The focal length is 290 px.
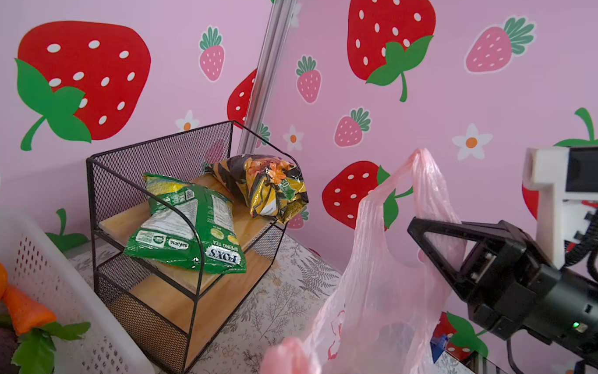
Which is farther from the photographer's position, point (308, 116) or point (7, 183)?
point (308, 116)

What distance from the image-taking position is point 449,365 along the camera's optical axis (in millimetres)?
587

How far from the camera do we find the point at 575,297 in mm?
224

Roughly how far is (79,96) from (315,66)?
466 millimetres

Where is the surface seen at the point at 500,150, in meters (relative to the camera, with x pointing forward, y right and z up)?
(0.551, 0.366, 0.059)

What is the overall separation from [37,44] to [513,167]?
0.747 m

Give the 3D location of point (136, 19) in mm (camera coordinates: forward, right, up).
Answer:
(465, -248, 235)

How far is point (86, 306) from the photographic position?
0.326m

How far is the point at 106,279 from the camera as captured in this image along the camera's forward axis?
37.5 centimetres

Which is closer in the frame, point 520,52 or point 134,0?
point 134,0

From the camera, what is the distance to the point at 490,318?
232 millimetres

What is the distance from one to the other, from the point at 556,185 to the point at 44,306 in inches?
21.92

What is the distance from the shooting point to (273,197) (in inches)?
17.17

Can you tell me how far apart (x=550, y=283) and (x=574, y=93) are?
42.8 cm

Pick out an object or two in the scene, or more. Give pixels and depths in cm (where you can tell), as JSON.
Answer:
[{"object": "yellow-black packet", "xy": [266, 184], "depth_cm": 43.7}, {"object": "carrot", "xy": [25, 307], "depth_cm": 34.1}, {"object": "green packet", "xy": [184, 230]}, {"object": "white basket", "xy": [102, 348], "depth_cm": 31.7}]

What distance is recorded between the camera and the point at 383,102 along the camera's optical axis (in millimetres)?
639

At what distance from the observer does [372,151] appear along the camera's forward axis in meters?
0.671
